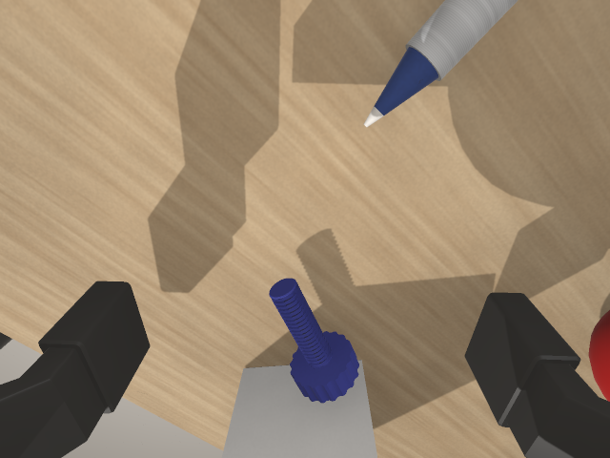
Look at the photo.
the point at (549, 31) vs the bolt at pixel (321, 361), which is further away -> The bolt at pixel (321, 361)
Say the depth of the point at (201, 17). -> About 6.3 centimeters
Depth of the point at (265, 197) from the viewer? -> About 8.0 centimeters
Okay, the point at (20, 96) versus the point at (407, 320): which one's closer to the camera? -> The point at (20, 96)
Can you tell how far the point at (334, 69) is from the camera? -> About 6.7 centimeters
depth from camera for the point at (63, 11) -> About 6.3 centimeters
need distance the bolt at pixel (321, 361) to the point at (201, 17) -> About 8.6 centimeters
